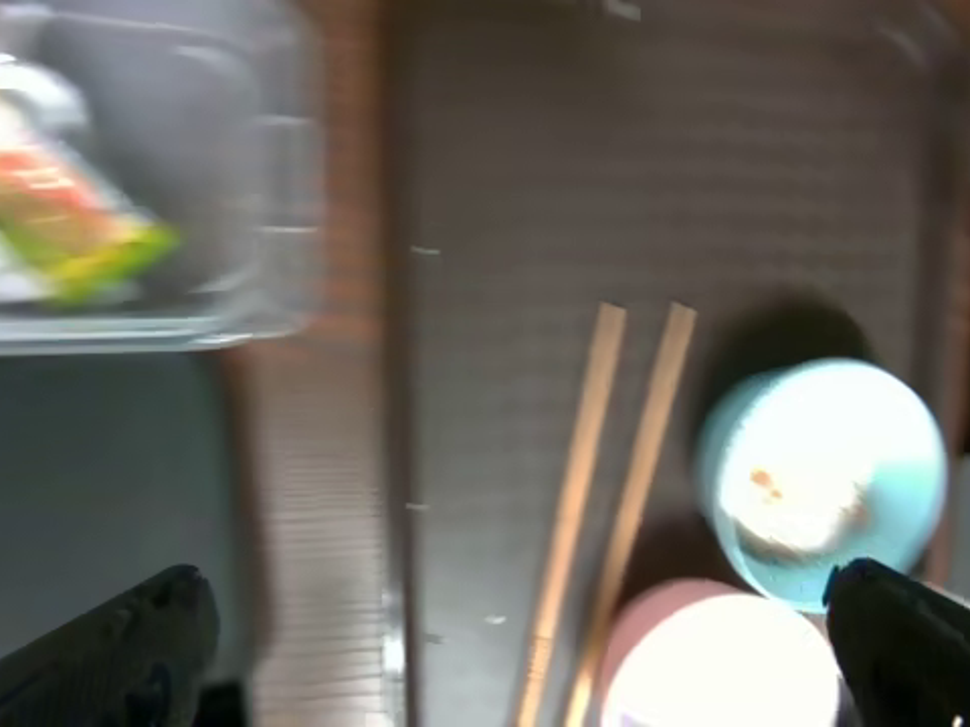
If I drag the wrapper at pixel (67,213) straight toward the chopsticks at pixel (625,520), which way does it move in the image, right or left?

right

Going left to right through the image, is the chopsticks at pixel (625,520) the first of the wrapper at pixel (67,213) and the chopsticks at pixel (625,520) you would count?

no

